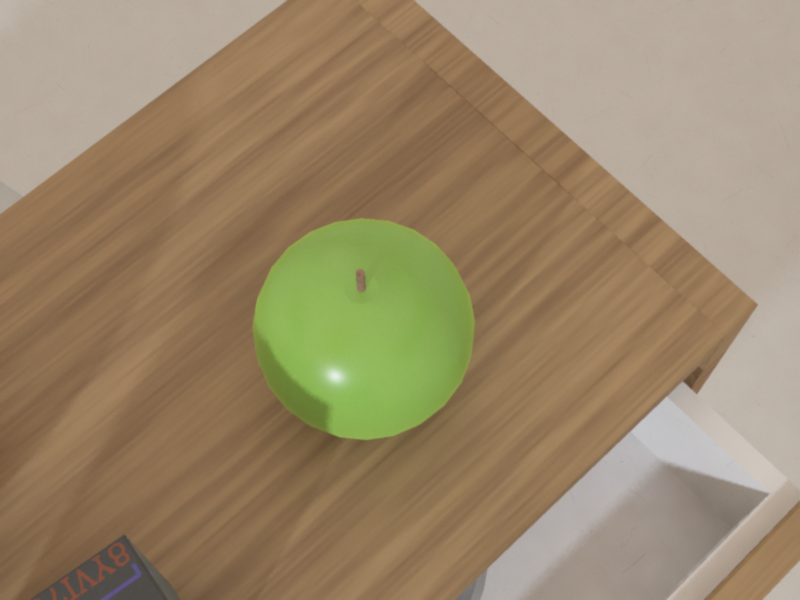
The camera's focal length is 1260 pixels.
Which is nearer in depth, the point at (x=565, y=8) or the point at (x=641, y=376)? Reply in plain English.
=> The point at (x=641, y=376) sits closer.
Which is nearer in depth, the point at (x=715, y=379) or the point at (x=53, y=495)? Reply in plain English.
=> The point at (x=53, y=495) sits closer.
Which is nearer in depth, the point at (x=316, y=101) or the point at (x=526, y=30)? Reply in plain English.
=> The point at (x=316, y=101) sits closer.
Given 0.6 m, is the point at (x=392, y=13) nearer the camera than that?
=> yes
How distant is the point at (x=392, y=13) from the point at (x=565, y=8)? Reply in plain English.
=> It comes to 1.454 m.
